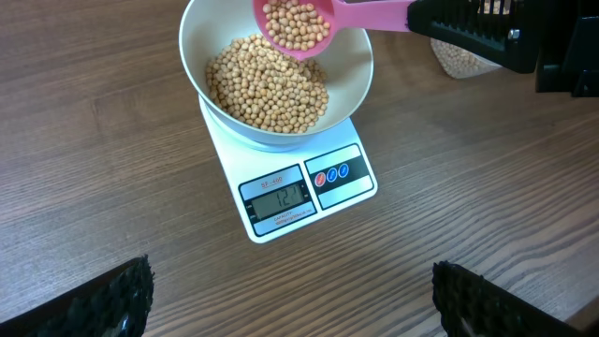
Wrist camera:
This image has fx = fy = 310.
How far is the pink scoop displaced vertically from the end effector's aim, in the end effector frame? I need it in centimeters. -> Around 7.6 centimetres up, I think.
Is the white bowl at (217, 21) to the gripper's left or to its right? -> Going by the photo, left.
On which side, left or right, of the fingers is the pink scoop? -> Right, that's it.
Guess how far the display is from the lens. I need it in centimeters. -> Depth: 31.3 centimetres.
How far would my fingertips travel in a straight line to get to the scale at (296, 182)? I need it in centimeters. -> It's 22.1 centimetres.
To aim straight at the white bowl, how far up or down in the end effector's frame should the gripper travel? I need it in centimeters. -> Nudge it 7.1 centimetres up.
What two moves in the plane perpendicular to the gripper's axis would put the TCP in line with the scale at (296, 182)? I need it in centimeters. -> Shift 0.4 centimetres left and 7.9 centimetres down.
